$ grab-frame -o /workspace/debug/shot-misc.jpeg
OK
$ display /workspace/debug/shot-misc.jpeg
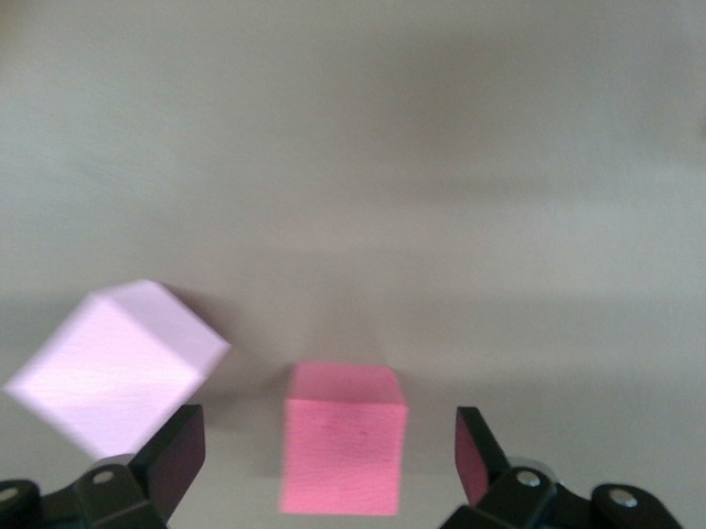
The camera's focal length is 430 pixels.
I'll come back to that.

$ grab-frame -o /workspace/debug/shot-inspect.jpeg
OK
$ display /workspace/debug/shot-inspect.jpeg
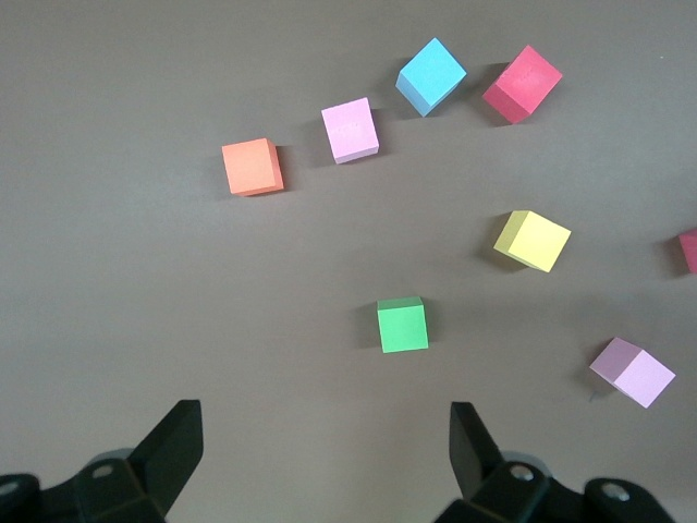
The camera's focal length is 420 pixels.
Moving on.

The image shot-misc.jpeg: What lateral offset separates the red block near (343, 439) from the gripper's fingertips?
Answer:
Approximately 4 millimetres right.
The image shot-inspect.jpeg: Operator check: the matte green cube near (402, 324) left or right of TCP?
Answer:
From what I can see, right.
